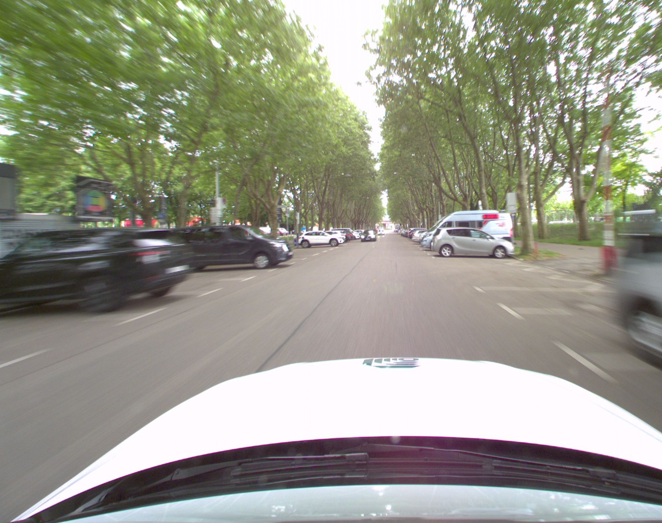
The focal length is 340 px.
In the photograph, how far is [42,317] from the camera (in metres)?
8.23

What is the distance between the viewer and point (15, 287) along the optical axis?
8187 mm

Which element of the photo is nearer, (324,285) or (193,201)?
(324,285)

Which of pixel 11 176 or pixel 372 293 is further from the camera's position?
pixel 11 176

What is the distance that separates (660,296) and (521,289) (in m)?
5.28

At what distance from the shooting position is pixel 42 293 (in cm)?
821

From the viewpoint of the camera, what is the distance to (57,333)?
6.66m

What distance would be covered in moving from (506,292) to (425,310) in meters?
2.79

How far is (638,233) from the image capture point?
3533 millimetres

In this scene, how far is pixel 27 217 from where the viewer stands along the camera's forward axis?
21.6m

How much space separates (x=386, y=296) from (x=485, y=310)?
2.33 m

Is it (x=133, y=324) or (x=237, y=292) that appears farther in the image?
(x=237, y=292)

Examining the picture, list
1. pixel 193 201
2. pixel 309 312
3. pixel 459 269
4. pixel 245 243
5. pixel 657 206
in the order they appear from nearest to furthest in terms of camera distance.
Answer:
pixel 657 206 < pixel 309 312 < pixel 459 269 < pixel 245 243 < pixel 193 201

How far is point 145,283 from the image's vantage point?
8.05 m

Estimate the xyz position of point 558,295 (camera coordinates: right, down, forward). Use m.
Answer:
(5.30, 0.81, 7.32)

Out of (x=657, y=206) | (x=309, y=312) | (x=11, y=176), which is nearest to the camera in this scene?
(x=657, y=206)

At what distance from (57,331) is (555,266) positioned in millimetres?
15317

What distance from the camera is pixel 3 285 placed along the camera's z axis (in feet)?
27.2

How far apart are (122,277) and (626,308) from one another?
8842 mm

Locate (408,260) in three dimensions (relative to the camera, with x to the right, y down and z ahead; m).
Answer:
(3.82, -0.07, 16.15)

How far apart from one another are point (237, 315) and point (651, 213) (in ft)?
21.6

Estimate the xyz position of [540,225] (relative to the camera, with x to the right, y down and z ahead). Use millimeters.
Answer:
(19848, -3222, 29370)

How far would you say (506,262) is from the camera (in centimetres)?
1456
